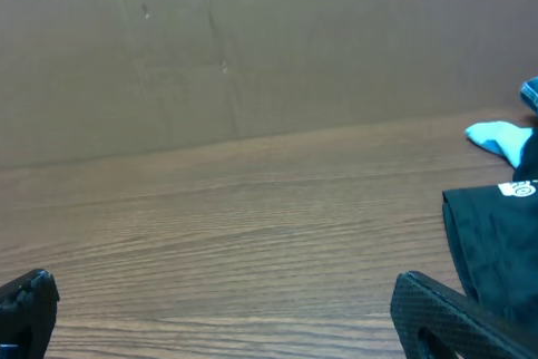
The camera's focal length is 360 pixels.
Measured sideways from the fingers, the position of the white logo near [520, 190] is 28.2 centimeters to the right.
The white logo near [520, 190] sits 34.1 centimeters from the camera.
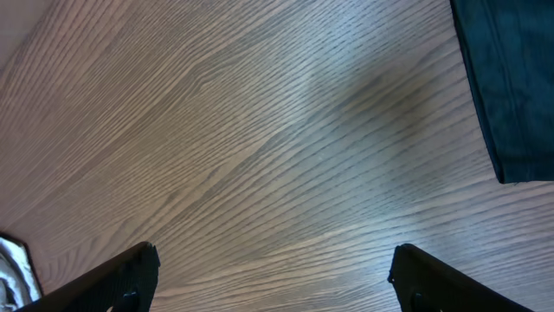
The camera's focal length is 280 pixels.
Measured sideways from the fingers, the position of the garment near [505, 27] is 16.4 centimeters to the right.
The garment near [505, 27] sits 19.8 centimeters from the camera.
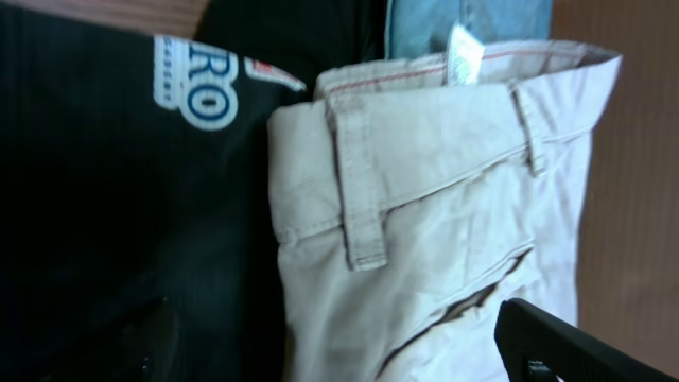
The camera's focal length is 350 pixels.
Measured sideways from the fingers, the position of the white logo near [196, 67] is 4.5 centimeters to the left.
The white logo near [196, 67] sits 11.0 centimeters from the camera.
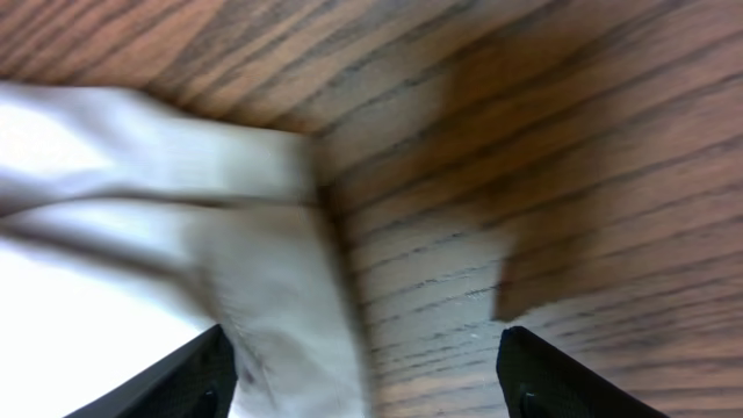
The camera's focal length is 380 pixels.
Measured sideways from the fingers, the position of the garment near [164, 242] is 6.1 centimeters to the left.
The garment near [164, 242] sits 11.2 centimeters from the camera.
